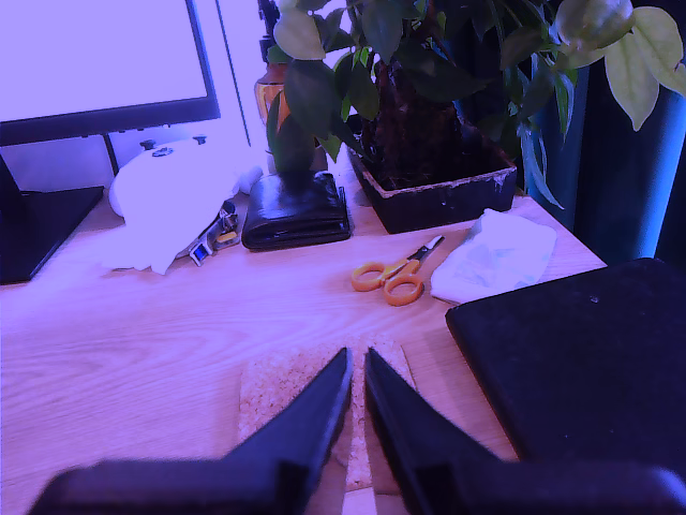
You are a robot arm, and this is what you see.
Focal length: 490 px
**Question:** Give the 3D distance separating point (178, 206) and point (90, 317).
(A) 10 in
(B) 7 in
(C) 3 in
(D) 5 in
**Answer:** D

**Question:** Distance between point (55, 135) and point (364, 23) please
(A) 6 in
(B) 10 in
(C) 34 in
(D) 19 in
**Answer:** B

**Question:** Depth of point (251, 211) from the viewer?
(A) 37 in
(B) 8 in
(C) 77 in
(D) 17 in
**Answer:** D

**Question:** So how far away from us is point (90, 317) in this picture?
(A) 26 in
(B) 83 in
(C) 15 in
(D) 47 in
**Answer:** C

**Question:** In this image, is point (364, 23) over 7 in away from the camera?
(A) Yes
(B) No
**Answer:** A

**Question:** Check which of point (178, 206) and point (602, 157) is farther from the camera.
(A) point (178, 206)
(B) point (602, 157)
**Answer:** B

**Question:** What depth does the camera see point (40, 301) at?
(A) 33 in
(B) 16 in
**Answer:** B

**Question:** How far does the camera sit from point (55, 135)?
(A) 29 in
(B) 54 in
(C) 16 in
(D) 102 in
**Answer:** C

